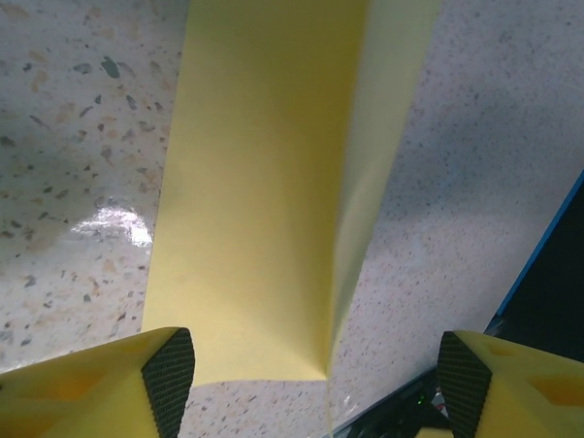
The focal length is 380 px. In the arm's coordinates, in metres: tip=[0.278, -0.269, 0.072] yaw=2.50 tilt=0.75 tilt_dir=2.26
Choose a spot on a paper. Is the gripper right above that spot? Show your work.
Paper: pixel (294, 98)
Going straight down, the gripper lands at: (199, 229)
Error right in the picture ~ 0.042 m
Error up in the picture ~ 0.035 m
Picture right, in the arm's axes = (cos(yaw), sin(yaw)) = (cos(2.50), sin(2.50)) = (-0.801, 0.598)
Picture up, in the arm's axes = (-sin(yaw), cos(yaw)) = (-0.598, -0.801)
Move = error right * picture right + error up * picture up = 0.042 * (-0.801, 0.598) + 0.035 * (-0.598, -0.801) = (-0.055, -0.003) m
Target = tip + move = (0.278, -0.269) + (-0.055, -0.003) = (0.223, -0.272) m
Distance to move = sqrt((-0.055)**2 + (-0.003)**2) = 0.055 m
Lined up (within 0.02 m)? 0.055 >= 0.02, so no
